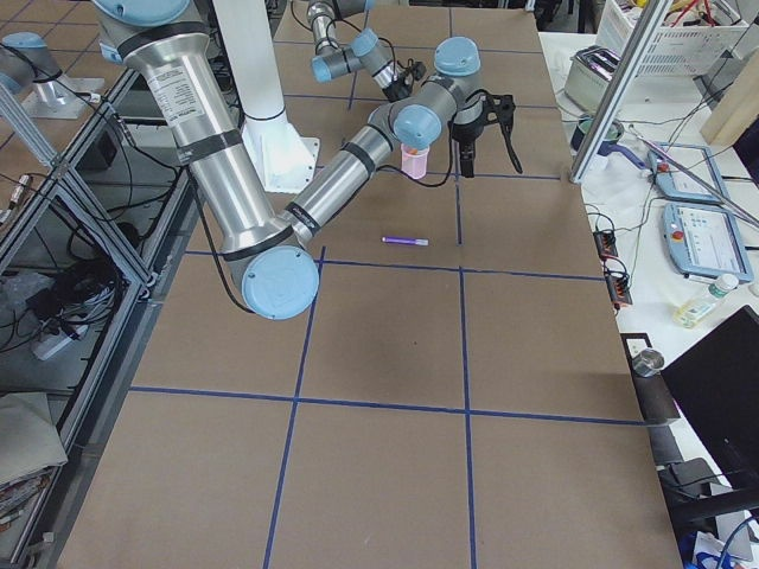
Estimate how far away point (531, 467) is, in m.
0.937
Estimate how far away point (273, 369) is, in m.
1.064
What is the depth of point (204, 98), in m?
0.583
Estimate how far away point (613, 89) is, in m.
1.172
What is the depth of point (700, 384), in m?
0.894
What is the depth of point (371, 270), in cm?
123.4
